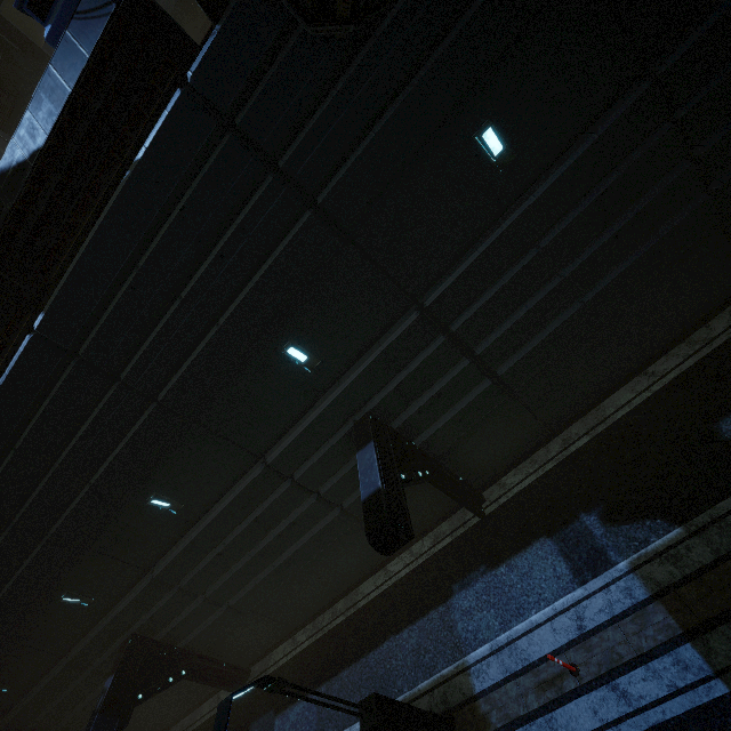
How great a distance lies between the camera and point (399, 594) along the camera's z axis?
1148 cm

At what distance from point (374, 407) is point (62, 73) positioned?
29.4 feet

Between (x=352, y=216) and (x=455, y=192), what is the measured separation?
219 centimetres

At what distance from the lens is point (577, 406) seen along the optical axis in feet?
34.1

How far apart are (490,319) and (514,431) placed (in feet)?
12.5

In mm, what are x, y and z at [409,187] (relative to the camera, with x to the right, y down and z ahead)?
(891, -3599, 7406)

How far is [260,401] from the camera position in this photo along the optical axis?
9.34 m

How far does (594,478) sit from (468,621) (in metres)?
4.87

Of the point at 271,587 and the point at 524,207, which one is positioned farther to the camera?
the point at 271,587

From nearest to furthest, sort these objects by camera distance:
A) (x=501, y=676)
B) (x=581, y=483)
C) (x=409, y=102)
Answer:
(x=409, y=102) → (x=501, y=676) → (x=581, y=483)

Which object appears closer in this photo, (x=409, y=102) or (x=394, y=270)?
(x=409, y=102)

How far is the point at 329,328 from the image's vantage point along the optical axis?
862 cm

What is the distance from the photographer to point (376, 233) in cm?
775

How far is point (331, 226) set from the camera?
7.48 meters

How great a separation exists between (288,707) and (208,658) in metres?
3.83

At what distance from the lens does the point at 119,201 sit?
684 centimetres

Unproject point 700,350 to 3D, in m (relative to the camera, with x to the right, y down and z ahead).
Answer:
(8.33, -0.38, 9.09)

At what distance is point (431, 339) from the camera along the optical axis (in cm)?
880

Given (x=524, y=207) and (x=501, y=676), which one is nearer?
(x=524, y=207)

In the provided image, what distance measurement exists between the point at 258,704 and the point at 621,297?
17.7m

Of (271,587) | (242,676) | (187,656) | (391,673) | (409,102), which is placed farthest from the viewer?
(242,676)

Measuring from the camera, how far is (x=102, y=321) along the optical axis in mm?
7852

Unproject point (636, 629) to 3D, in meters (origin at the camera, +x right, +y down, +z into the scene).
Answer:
(5.14, 5.01, 6.92)
